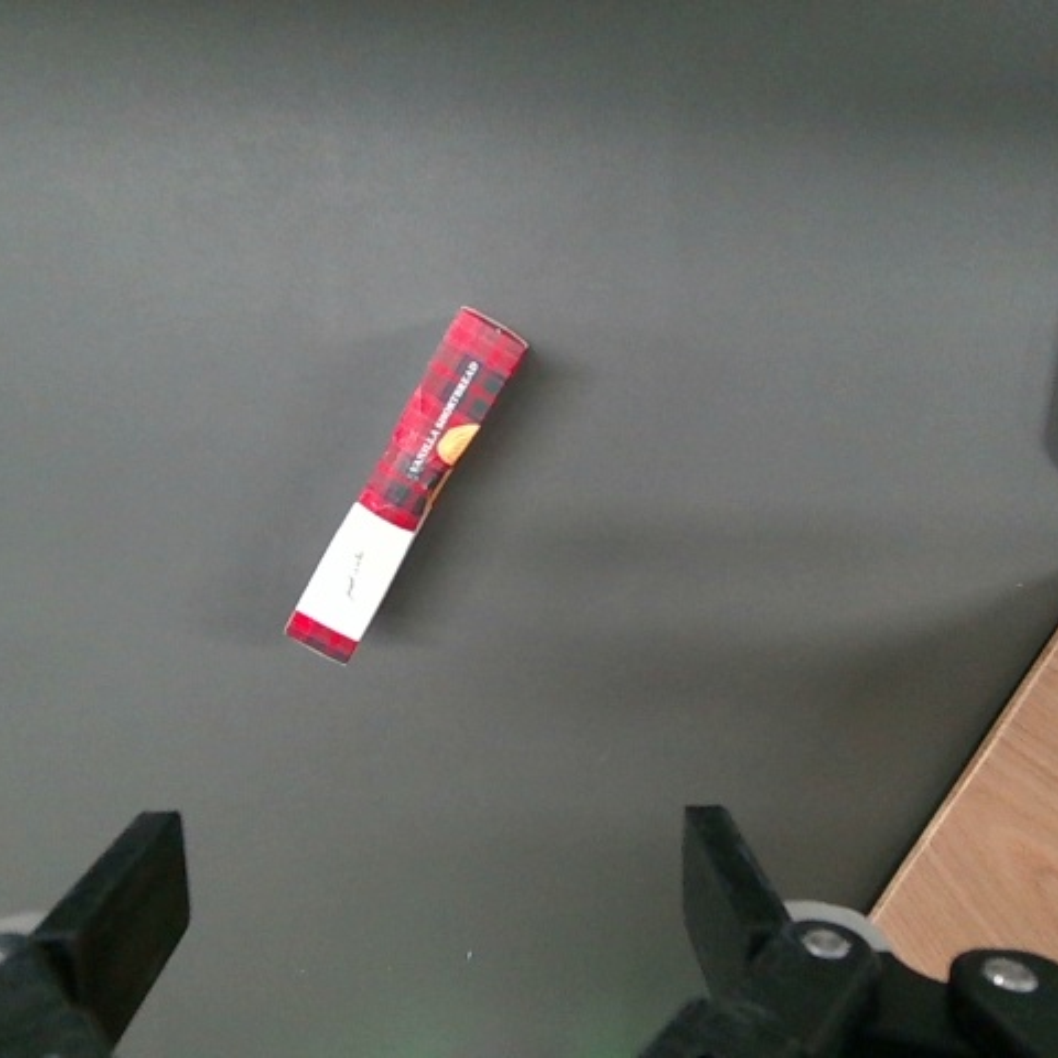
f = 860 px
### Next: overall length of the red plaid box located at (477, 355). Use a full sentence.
Physically, the red plaid box located at (477, 355) is about 0.213 meters in length.

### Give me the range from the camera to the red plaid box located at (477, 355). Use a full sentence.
From the viewpoint of this photo, the red plaid box located at (477, 355) is 0.456 meters away.

